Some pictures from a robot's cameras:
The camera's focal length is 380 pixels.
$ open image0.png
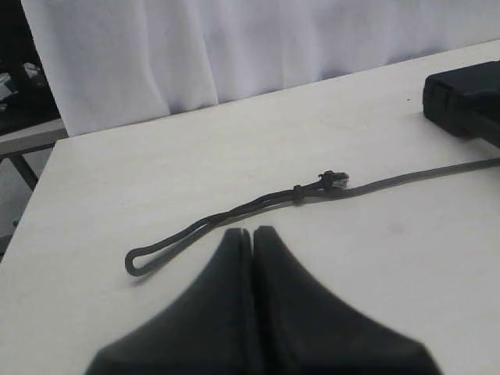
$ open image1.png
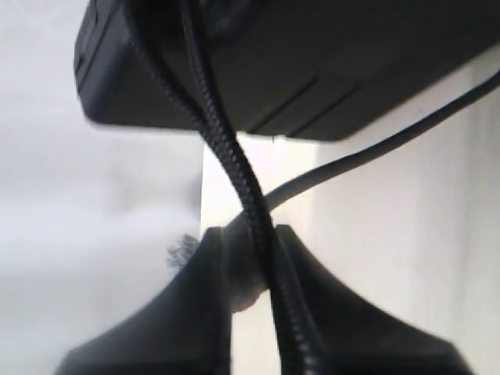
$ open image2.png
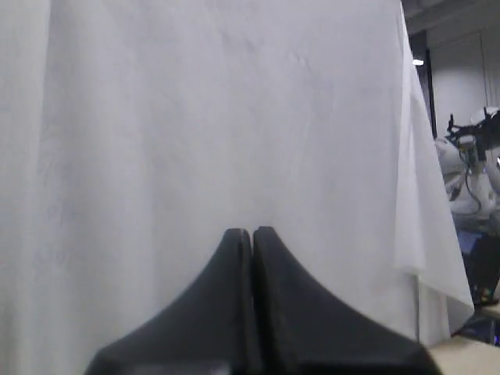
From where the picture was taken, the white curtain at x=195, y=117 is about 76.1 cm away.
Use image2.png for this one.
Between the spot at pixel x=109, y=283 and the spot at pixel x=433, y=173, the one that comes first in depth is the spot at pixel x=109, y=283.
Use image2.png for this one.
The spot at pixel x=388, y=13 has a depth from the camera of 111.1 cm.
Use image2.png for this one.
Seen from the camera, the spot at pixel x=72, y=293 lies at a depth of 63.0 cm.
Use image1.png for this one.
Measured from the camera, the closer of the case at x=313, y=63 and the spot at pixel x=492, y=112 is the case at x=313, y=63.
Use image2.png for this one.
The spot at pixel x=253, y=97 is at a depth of 84.1 cm.
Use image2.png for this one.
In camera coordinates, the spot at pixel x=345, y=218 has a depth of 97.3 cm.
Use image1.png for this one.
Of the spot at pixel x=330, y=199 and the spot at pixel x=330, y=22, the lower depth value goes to the spot at pixel x=330, y=22.
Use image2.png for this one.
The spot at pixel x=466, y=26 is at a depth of 499.7 cm.
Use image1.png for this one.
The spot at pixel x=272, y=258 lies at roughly 10.3 cm from the camera.
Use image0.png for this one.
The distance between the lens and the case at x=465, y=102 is 44.4 cm.
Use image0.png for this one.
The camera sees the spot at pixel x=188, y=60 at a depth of 62.7 cm.
